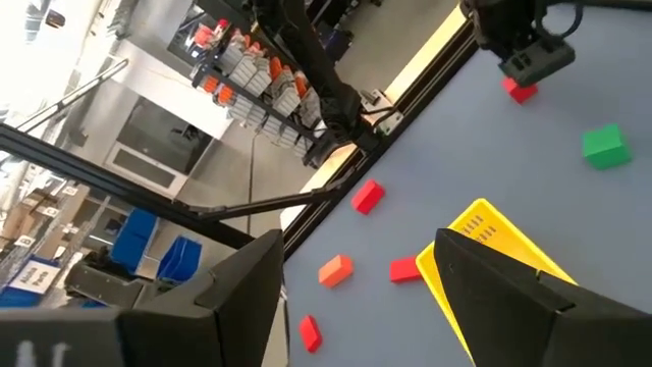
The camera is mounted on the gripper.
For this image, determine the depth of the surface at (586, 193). About 0.346 m
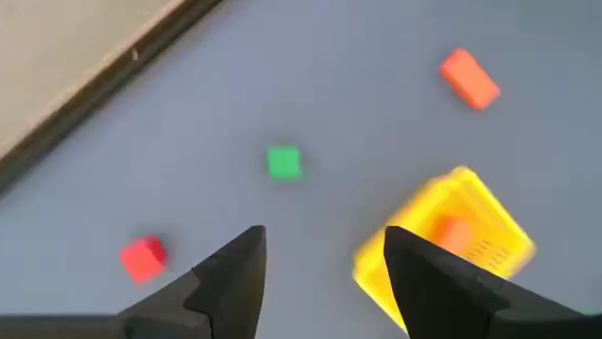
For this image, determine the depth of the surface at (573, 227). About 0.413 m
